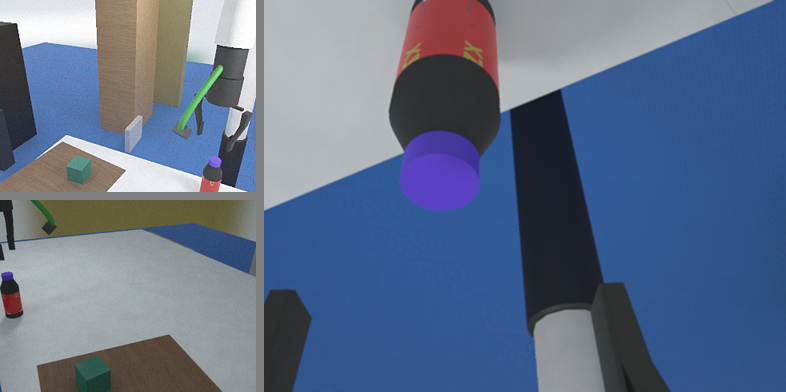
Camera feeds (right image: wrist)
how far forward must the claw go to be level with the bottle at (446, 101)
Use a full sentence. The forward offset of the bottle at (446, 101) from the gripper's fingertips along the approach axis is 3.4 inches.
